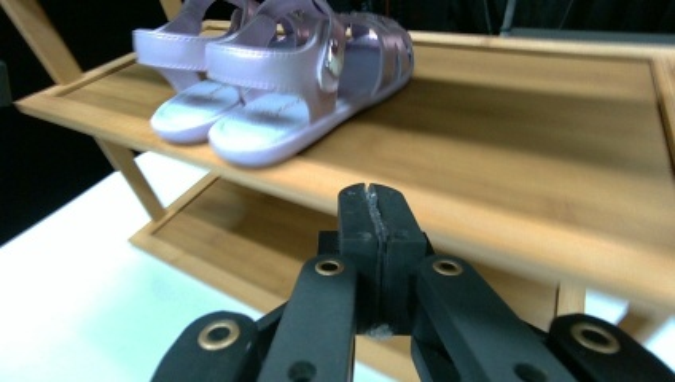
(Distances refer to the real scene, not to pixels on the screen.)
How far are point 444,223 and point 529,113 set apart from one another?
0.109 m

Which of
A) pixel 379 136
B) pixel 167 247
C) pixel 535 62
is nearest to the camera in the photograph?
pixel 379 136

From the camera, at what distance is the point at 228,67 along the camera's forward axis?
153 mm

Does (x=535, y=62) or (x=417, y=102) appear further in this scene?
(x=535, y=62)

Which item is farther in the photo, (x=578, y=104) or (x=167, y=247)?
(x=167, y=247)

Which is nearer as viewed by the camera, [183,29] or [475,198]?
[475,198]

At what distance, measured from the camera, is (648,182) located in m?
0.149

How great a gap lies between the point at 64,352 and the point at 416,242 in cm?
39.3

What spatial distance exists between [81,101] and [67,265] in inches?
8.89

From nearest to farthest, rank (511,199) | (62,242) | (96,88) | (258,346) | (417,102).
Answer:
(258,346) < (511,199) < (417,102) < (96,88) < (62,242)

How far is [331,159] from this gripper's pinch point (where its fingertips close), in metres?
0.079

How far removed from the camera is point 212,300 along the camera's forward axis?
34.6cm

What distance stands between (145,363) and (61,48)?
28.6 cm

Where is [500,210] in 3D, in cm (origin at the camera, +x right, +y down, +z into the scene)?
(6.9, 0.8, 14.3)

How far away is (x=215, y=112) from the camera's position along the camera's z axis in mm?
202

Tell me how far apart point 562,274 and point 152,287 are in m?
0.377

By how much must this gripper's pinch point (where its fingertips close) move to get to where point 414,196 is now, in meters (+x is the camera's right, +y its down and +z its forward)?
(0.026, -0.006, 0.044)

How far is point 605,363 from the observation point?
0.168ft

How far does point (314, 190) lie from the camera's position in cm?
16.6

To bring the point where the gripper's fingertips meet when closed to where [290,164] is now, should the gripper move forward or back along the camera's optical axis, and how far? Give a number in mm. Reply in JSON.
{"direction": "forward", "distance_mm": 70}

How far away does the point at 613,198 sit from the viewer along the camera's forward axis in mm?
144

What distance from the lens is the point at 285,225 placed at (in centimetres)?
40.4

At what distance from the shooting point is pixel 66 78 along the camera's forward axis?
0.305 meters

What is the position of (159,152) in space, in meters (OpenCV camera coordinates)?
(-0.109, -0.025, 0.214)

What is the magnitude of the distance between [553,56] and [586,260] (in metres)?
0.200

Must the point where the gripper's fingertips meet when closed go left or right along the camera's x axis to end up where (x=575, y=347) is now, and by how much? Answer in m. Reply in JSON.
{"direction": "right", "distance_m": 0.029}

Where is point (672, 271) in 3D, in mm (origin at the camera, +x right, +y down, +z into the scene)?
(112, 26, 114)
